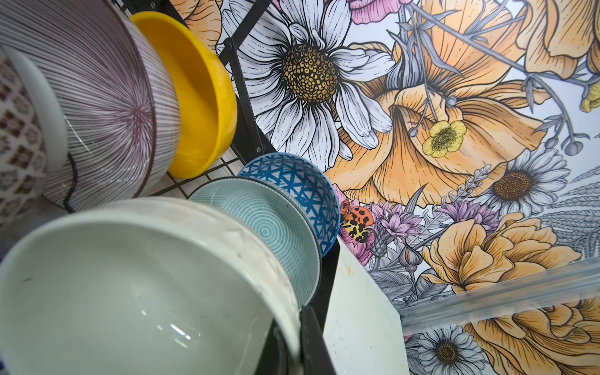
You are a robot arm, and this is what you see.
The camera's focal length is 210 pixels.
Is point x=447, y=170 nearer to the point the photo was taken from than point x=94, y=145?
(A) No (B) Yes
Answer: A
Can you tell how far point x=436, y=38 is from the camera?
(A) 30.7 cm (B) 15.2 cm (C) 7.5 cm
Answer: A
What's the range from the camera to point x=203, y=18?
(A) 15.3 cm (B) 37.4 cm (C) 24.0 cm
Answer: B
point x=409, y=209 vs point x=482, y=118, which is further away
(A) point x=409, y=209 (B) point x=482, y=118
Answer: A
Check whether the distance from the camera to point x=288, y=330 is below 3 cm.
(A) No (B) Yes
Answer: A
Please estimate how far point x=436, y=38 lies from point x=447, y=170.
(A) 19.9 cm (B) 29.7 cm
Answer: A
what's the real distance point x=203, y=18 to point x=409, y=209
(A) 51.5 cm (B) 33.1 cm
Answer: A
What's the length of the vector from point x=482, y=118 to point x=94, y=145?
(A) 49.0 cm (B) 91.3 cm
Answer: A
